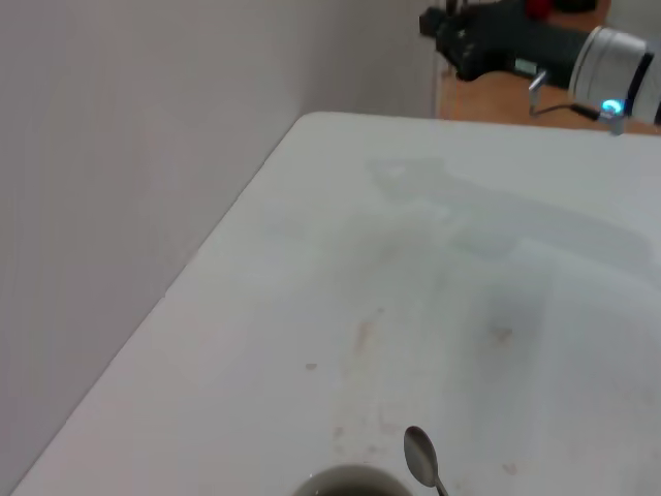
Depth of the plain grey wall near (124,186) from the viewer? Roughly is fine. Maybe 51 cm.
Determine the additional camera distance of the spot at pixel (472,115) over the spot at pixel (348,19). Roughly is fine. Approximately 124 cm.
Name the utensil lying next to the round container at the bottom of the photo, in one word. Spoon
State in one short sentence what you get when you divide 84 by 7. Dividing 84 by 7 gives 12.
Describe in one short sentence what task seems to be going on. A robot arm seems to be set up to handle a few items on a white table.
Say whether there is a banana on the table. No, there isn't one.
